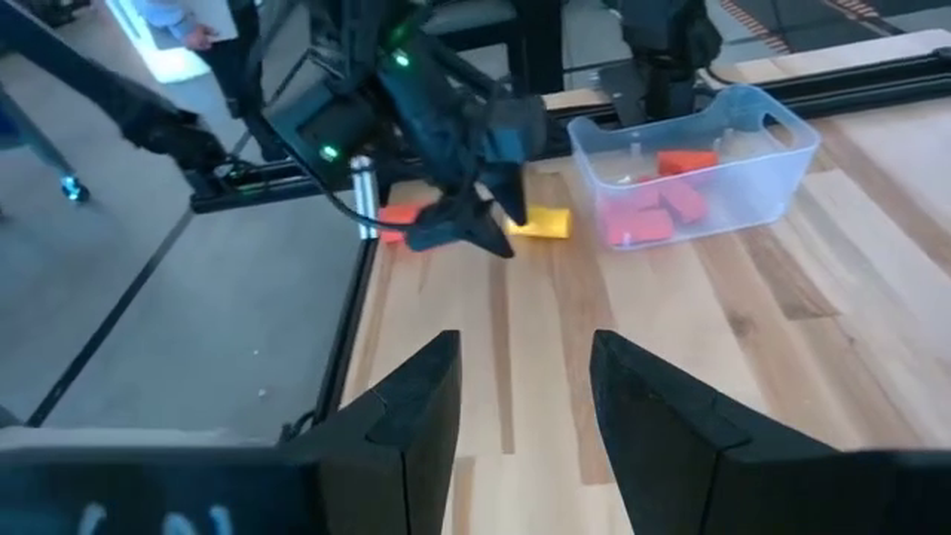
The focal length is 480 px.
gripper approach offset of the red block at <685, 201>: 13 in.
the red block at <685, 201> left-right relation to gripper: Right.
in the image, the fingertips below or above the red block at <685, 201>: Below.
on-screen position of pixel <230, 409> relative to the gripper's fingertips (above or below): Below.
